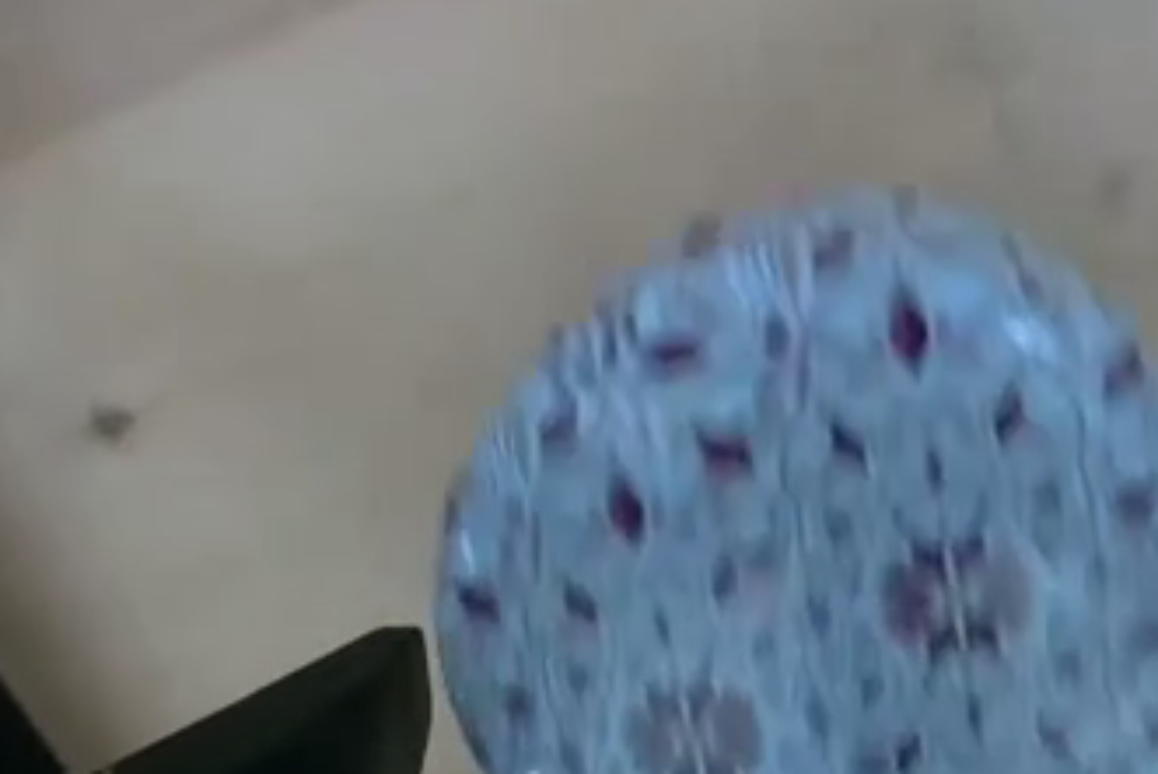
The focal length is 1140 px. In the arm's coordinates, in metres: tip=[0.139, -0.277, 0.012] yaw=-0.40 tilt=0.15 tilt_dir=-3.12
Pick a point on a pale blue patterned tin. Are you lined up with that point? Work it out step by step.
Pale blue patterned tin: at (848, 576)
Where the gripper would land: (817, 658)
Error right in the picture: about 0.003 m
Error up in the picture: about 0.018 m
Picture right, in the arm's axes = (cos(yaw), sin(yaw)) = (cos(-0.40), sin(-0.40)) = (0.921, -0.389)
Picture up, in the arm's axes = (-sin(yaw), cos(yaw)) = (0.389, 0.921)
Move = error right * picture right + error up * picture up = 0.003 * (0.921, -0.389) + 0.018 * (0.389, 0.921) = (0.010, 0.015) m
Target = tip + move = (0.139, -0.277) + (0.010, 0.015) = (0.149, -0.262) m
Length of the move = sqrt(0.010^2 + 0.015^2) = 0.018 m
Lined up (within 0.02 m)? 0.018 < 0.02, so yes
